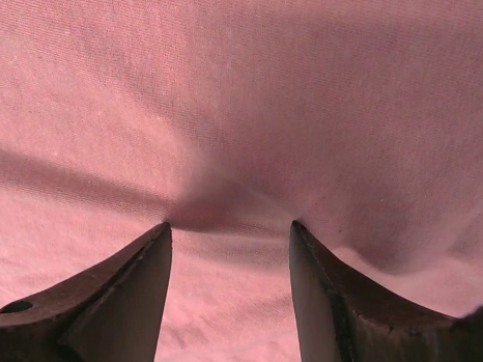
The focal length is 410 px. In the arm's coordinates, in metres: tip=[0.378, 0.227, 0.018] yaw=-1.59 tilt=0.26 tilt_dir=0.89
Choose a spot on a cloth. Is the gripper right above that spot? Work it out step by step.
Cloth: pixel (246, 72)
Spot straight below the gripper: (232, 224)
Gap right in the image ≈ 0.006 m
Gap up in the image ≈ 0.061 m
Image right, in the arm's axes = (cos(yaw), sin(yaw)) = (cos(-1.59), sin(-1.59)) = (-0.019, -1.000)
Image up, in the arm's axes = (-sin(yaw), cos(yaw)) = (1.000, -0.019)
Move = gap right · image right + gap up · image up = 0.006 · (-0.019, -1.000) + 0.061 · (1.000, -0.019) = (0.061, -0.007) m
Goal = tip + move = (0.378, 0.227) + (0.061, -0.007) = (0.439, 0.220) m
Distance to move = √(0.061² + (-0.007)²) = 0.061 m
Lined up (within 0.02 m)? 0.061 ≥ 0.02, so no
